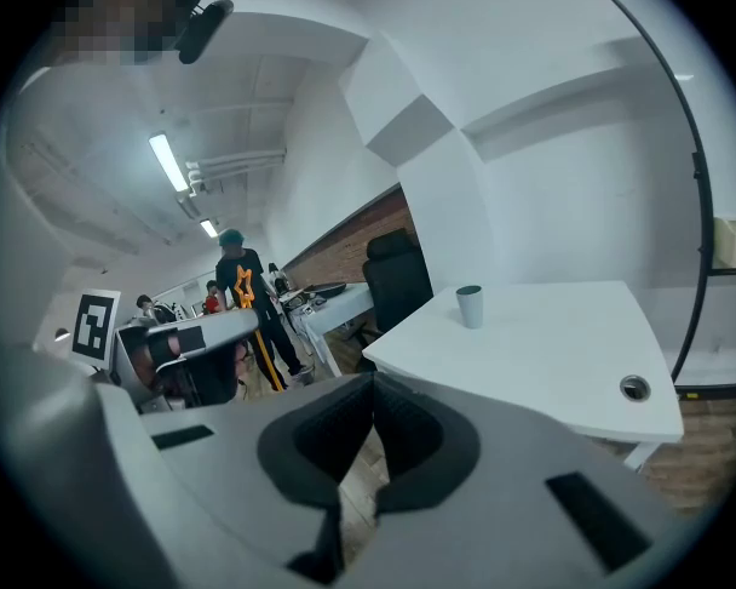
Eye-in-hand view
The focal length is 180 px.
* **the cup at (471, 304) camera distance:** 1.6 feet
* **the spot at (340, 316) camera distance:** 4.6 feet
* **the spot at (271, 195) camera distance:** 9.7 feet
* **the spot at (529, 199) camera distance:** 1.9 feet
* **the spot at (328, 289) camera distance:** 5.4 feet
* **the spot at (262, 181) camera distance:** 9.1 feet
